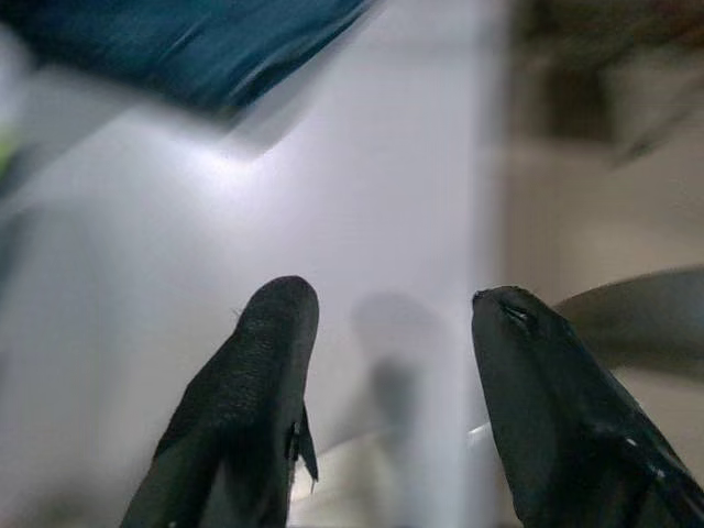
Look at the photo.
How far away from the viewer does point column 433, row 18 sit in mm? Leave out the unit.
Answer:
208
At what distance from the camera does point column 354, row 87 appear in mm? Leave out the unit.
Answer:
189
Compared with point column 108, row 306, is point column 479, row 138 closer to the camera? (Y/N)
Answer:
N
Tell me the distance from the viewpoint to point column 180, row 242. [mm] Leave out the unit.
Answer:
155
I want to know how far point column 333, row 87 is from point column 108, row 306. [mm] Leave out the unit.
Answer:
122
At what distance from the camera does point column 397, row 96 appear in mm? Leave out the unit.
Answer:
188
What distance separates point column 479, row 138 from point column 433, row 18 in mm? Leave out the unit.
Answer:
72
How far does point column 333, row 87 lie from the point of view of this shot in mm? Leave out the unit.
Answer:
188
